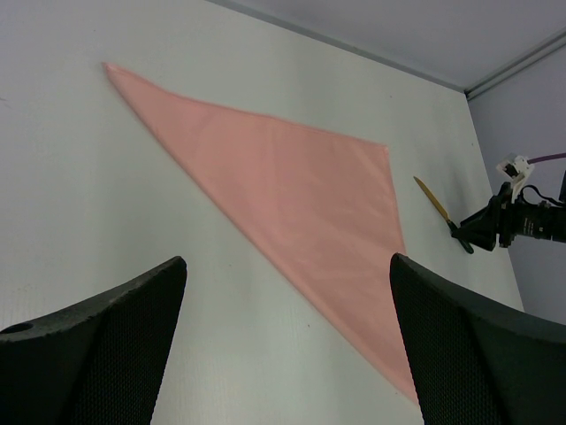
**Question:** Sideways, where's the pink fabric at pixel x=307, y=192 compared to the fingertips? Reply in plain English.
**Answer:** 3.1 centimetres right, roughly.

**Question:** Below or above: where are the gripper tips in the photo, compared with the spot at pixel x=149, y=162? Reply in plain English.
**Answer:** The gripper tips appear below the spot at pixel x=149, y=162 in the photo.

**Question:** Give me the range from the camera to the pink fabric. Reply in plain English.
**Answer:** Roughly 52.8 centimetres from the viewpoint.

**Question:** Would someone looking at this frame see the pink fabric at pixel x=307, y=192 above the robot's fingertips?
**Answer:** Yes.

